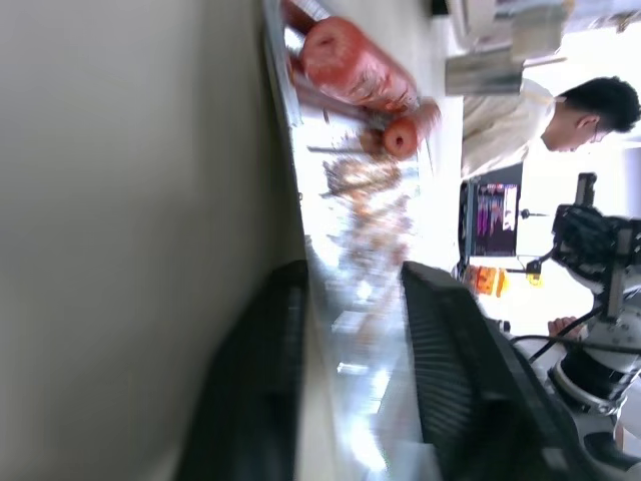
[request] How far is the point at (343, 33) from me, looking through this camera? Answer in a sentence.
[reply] The distance from the camera to the point at (343, 33) is 0.088 metres.
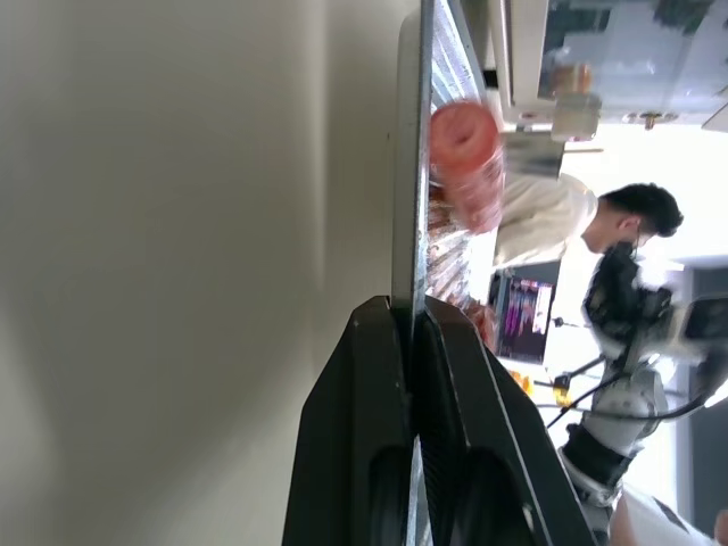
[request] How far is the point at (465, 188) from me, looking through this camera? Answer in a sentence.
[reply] The distance from the camera to the point at (465, 188) is 0.139 metres.
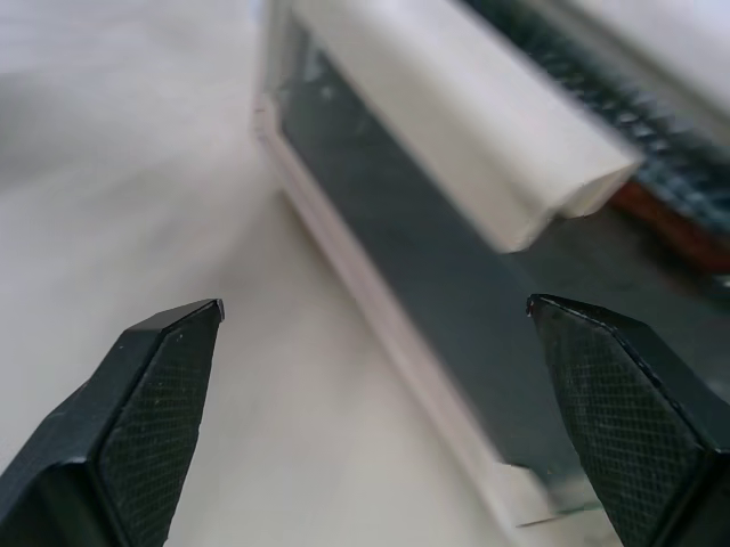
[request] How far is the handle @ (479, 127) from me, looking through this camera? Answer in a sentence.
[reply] The distance from the camera to the handle @ (479, 127) is 0.097 metres.
